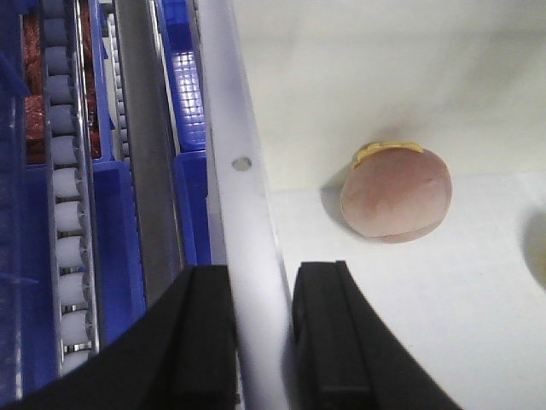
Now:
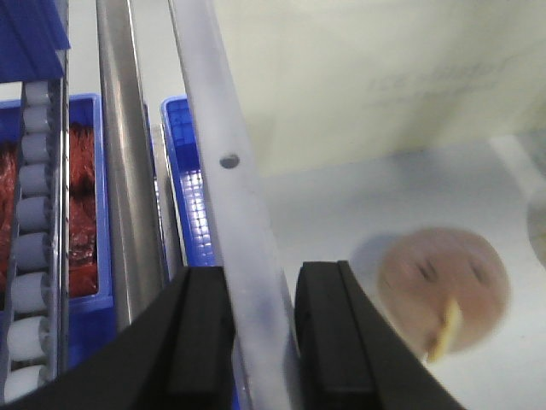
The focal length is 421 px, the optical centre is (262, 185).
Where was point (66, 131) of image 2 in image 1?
[78, 17]
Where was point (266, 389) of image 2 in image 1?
moved
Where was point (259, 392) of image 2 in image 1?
moved
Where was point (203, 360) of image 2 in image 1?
on the gripper
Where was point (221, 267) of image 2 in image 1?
on the gripper
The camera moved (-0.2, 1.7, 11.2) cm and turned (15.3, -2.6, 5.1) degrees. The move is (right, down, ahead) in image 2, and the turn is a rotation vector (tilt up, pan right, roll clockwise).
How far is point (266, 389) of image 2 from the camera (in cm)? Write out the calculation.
Match in image 1: it moved, so can't triangulate
Estimated depth ≈ 10.1 cm
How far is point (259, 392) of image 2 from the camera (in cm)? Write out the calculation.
Match in image 1: it moved, so can't triangulate
Estimated depth ≈ 10.0 cm
